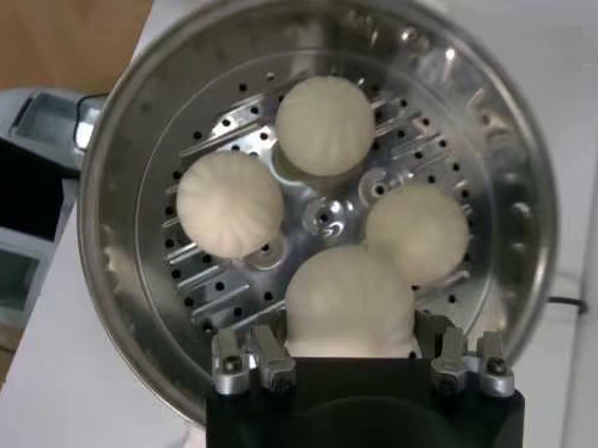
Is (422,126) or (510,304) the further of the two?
(422,126)

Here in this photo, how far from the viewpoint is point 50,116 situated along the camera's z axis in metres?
1.066

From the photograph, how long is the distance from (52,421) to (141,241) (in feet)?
0.852

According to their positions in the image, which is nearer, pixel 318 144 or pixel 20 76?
pixel 318 144

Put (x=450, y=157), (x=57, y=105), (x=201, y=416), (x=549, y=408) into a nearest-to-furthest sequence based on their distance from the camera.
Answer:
(x=201, y=416) < (x=450, y=157) < (x=549, y=408) < (x=57, y=105)

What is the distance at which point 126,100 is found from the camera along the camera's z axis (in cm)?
26.1

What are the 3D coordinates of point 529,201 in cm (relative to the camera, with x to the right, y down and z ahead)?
(15.5, -1.5, 25.5)

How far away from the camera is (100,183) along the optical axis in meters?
0.256

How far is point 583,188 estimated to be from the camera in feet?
1.554

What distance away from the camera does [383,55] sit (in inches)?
12.47

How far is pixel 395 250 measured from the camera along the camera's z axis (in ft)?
0.890

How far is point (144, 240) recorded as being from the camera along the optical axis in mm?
306

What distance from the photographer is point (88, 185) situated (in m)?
0.250

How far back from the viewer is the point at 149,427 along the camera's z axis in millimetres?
422

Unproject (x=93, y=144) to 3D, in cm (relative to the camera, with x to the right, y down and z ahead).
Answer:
(-12.4, -4.8, 25.3)

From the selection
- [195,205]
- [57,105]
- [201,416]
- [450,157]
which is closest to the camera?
[201,416]

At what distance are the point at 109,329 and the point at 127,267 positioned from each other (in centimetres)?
6.4

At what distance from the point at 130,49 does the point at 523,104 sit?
1318 millimetres

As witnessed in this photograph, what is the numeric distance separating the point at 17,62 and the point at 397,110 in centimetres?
137.6

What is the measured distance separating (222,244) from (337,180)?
0.103m

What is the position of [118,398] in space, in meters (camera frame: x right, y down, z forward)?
(-0.186, 0.181, 0.428)

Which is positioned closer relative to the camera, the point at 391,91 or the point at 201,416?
the point at 201,416

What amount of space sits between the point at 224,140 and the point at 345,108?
103 mm
